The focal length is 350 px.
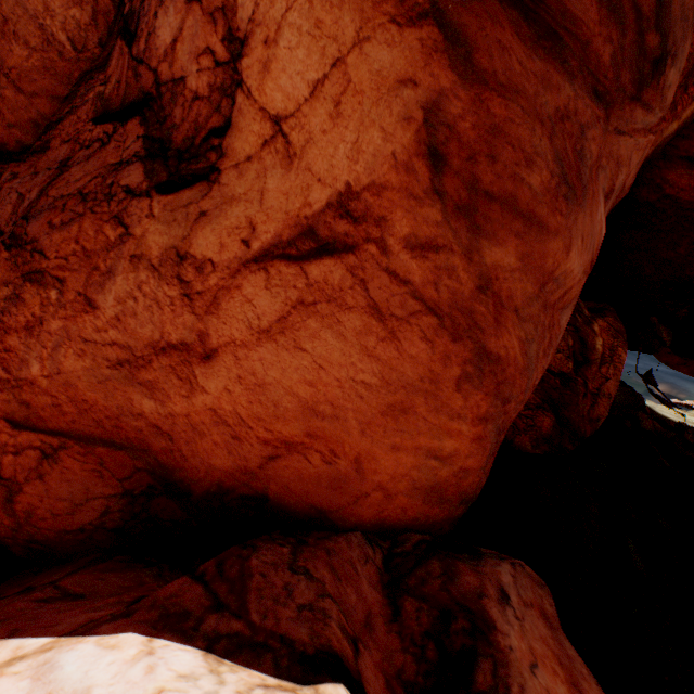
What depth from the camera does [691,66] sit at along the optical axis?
1177 cm

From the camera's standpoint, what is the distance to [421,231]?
21.2 ft

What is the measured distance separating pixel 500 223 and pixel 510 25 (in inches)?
140

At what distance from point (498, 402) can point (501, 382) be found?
49 centimetres

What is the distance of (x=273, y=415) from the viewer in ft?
23.6

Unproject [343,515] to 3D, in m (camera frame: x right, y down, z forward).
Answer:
(-0.08, 3.74, 7.70)

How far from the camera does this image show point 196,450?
7.53 meters

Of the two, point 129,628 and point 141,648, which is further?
point 129,628

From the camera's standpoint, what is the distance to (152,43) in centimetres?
775

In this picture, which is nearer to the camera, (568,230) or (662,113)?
(568,230)

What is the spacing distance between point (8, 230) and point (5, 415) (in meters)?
4.50

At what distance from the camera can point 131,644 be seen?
3.93 meters

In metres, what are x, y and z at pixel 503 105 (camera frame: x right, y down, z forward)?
(2.81, -4.33, 6.23)

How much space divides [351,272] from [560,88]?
5.70 m

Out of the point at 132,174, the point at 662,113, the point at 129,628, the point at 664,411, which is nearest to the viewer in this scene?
the point at 129,628

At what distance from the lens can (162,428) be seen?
7562 mm

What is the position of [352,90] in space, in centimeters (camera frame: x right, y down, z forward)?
(11, -462, 625)

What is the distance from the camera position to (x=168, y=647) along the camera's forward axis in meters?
4.04

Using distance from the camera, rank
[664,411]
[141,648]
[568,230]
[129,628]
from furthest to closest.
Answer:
[664,411]
[568,230]
[129,628]
[141,648]

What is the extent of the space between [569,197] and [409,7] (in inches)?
183

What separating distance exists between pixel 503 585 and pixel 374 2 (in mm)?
11374

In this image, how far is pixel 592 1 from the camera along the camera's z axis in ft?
23.6
